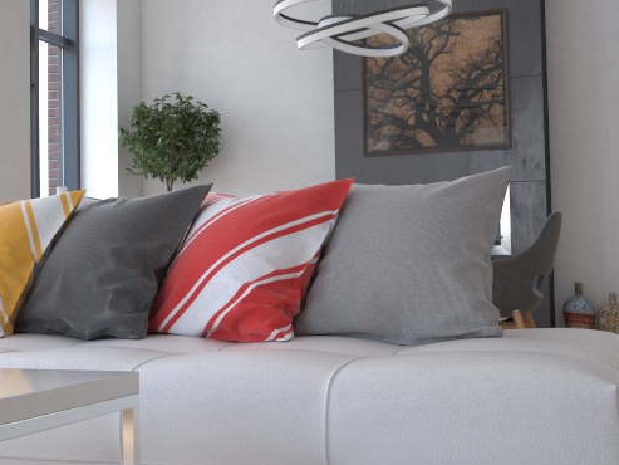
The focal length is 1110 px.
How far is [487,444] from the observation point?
75.3 inches

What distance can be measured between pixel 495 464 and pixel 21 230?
160cm

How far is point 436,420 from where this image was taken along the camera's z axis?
76.5 inches

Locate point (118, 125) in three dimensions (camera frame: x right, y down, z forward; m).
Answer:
(-1.52, -0.86, 8.77)

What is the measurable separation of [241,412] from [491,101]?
6.23 metres

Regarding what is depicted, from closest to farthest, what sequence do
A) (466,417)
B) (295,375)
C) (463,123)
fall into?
(466,417) → (295,375) → (463,123)

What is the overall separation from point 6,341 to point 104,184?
6.09 metres

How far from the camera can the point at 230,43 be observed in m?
8.96

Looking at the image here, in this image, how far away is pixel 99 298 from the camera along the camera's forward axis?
9.18ft

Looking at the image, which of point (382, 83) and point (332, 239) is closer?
point (332, 239)

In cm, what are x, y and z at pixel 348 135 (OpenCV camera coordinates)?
(28, -72, 832)

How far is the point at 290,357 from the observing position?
2.19 meters

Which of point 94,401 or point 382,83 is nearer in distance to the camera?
point 94,401

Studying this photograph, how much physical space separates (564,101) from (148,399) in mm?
6537

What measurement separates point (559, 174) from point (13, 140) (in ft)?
12.7

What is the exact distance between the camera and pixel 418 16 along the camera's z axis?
255 inches

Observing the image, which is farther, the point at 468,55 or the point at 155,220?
the point at 468,55

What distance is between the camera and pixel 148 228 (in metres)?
2.90

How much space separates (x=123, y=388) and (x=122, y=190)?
7278 millimetres

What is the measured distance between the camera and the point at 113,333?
9.11 ft

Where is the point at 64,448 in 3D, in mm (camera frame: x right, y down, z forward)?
(-480, 423, 2157)

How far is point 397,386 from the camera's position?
1990mm

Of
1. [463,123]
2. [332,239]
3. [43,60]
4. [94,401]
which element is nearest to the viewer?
[94,401]
